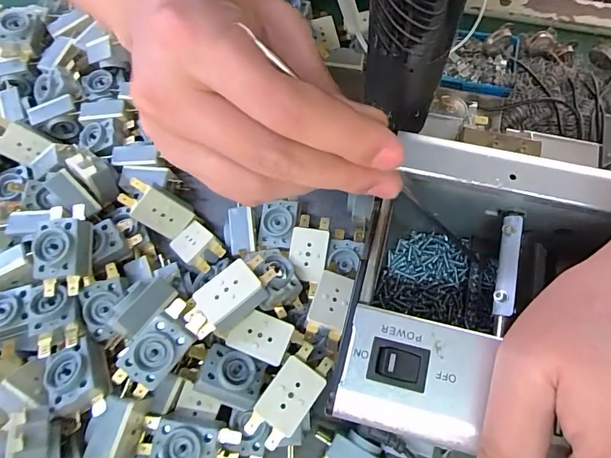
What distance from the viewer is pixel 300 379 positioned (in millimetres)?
246

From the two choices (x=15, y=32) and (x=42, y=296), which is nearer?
(x=42, y=296)

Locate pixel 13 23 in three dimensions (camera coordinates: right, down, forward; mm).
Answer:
(-251, -178, 371)

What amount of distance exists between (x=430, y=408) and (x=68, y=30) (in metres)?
0.429

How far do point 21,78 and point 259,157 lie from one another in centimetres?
34.8

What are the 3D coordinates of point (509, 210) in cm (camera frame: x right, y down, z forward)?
(9.5, -0.8, 18.4)

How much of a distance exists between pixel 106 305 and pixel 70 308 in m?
0.020

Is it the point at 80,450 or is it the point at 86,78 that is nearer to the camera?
the point at 80,450

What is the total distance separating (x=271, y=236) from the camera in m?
0.308

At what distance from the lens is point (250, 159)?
0.144 meters

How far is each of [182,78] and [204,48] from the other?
1.3 centimetres

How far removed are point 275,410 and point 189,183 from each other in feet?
0.629

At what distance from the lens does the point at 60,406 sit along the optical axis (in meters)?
0.243

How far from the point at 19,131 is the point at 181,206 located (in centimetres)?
14.5

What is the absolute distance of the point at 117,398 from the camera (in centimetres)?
24.7

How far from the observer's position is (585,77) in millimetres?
342

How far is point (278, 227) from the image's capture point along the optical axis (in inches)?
12.17

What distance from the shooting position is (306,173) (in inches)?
5.74

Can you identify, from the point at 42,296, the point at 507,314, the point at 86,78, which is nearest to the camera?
the point at 507,314

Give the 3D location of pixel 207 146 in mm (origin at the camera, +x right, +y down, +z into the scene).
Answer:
(-35, -29, 149)

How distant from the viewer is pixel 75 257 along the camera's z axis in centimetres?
26.8

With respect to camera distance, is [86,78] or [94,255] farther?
[86,78]

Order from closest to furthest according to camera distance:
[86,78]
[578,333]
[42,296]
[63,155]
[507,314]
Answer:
[578,333] → [507,314] → [42,296] → [63,155] → [86,78]
